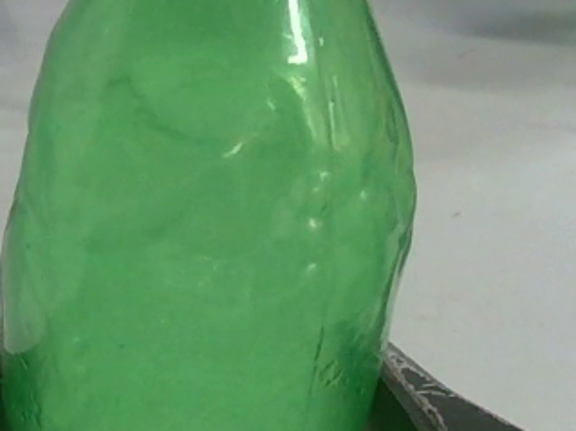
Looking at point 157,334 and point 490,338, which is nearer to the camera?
point 157,334

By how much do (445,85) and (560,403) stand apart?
20.1cm

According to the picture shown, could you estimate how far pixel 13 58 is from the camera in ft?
1.645

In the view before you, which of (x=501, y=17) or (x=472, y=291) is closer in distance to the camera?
(x=472, y=291)

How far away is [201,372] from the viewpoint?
0.296ft

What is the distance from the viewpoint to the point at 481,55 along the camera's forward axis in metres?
0.494

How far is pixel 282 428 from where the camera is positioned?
0.319ft

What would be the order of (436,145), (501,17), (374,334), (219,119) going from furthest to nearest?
(501,17)
(436,145)
(374,334)
(219,119)

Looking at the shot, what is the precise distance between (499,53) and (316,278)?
436 millimetres

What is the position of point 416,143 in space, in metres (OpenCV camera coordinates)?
(0.072, -0.041, 0.457)

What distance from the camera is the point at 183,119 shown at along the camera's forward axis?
0.083m

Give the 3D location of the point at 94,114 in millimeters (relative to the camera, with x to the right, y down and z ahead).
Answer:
(-21, -11, 85)

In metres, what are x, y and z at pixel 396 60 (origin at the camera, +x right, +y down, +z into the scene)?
(0.065, -0.095, 0.494)

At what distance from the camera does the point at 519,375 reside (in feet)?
1.243

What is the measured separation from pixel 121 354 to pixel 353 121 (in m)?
0.038

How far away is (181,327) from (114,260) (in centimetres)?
1.1

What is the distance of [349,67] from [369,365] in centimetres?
4.2

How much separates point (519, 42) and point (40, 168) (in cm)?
45.6

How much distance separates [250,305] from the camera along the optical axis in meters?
0.088

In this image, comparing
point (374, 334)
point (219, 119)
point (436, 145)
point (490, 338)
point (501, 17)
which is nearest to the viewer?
point (219, 119)

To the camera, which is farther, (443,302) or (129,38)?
(443,302)

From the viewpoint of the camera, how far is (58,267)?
0.289 feet

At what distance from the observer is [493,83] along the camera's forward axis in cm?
48.1
